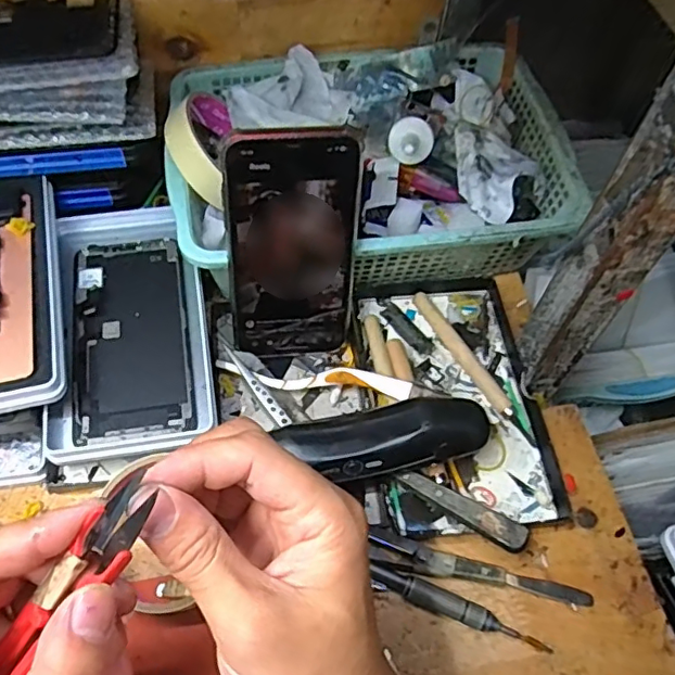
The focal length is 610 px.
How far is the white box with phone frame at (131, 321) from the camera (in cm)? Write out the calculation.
Edge pixels: (131, 211), (131, 458)
True size parallel to the image plane ≈ 16.4 cm
Apparent size = 458 - 211 = 247 px
Distance from the camera = focal length * true size / apparent size = 610 * 16.4 / 247 = 40.5 cm
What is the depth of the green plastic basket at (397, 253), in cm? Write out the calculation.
Edge pixels: (165, 183), (575, 154)
True size parallel to the image plane ≈ 30.2 cm
Apparent size = sqrt((575 - 165)^2 + (183 - 154)^2) = 411 px
Distance from the camera = focal length * true size / apparent size = 610 * 30.2 / 411 = 44.8 cm
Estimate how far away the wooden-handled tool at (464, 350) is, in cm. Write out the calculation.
Edge pixels: (414, 294), (511, 415)
True size parallel to the image plane ≈ 10.7 cm
Apparent size = sqrt((511 - 414)^2 + (415 - 294)^2) = 155 px
Distance from the camera = focal length * true size / apparent size = 610 * 10.7 / 155 = 42.1 cm
